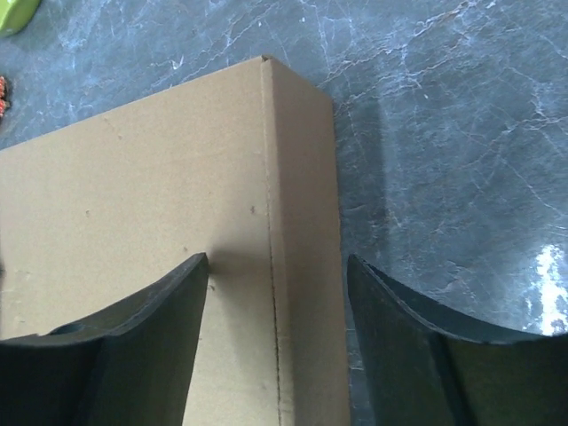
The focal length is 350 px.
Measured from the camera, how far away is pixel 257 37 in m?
0.21

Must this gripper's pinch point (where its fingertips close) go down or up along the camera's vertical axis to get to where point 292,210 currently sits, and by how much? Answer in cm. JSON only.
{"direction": "up", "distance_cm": 2.2}

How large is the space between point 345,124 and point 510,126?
7.4 centimetres

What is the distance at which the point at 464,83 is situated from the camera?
153mm

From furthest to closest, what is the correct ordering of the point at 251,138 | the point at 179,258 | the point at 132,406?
the point at 179,258 → the point at 251,138 → the point at 132,406

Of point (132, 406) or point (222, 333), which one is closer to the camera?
point (132, 406)

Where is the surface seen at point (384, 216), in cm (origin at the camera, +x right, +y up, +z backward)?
(5.1, -0.1, -17.1)

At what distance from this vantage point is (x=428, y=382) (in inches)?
2.76

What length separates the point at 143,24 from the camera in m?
0.27

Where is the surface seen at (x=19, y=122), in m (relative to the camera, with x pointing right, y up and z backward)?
(-0.291, 0.101, -0.380)

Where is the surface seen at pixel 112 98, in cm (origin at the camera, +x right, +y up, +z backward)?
(-14.3, 9.8, -29.0)

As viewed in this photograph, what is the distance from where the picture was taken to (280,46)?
0.667ft

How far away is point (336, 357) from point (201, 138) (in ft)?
0.40

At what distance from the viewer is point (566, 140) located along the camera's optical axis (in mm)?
134

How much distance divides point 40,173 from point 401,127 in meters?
0.23

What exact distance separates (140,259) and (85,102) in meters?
0.21

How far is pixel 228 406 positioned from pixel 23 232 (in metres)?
0.19

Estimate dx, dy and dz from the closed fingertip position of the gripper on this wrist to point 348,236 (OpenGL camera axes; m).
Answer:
(0.036, 0.009, -0.033)

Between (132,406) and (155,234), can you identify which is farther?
(155,234)

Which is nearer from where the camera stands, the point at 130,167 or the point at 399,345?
the point at 399,345

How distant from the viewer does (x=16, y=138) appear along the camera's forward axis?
0.39 m

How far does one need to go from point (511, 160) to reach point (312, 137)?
0.08 m

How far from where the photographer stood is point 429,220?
0.528 ft

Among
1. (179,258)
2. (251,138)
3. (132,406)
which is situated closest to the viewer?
(132,406)

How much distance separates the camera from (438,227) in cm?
15.9

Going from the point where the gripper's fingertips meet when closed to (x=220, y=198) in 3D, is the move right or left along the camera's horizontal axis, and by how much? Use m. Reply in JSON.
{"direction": "left", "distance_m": 0.024}

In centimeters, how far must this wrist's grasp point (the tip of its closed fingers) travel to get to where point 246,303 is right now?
2.2
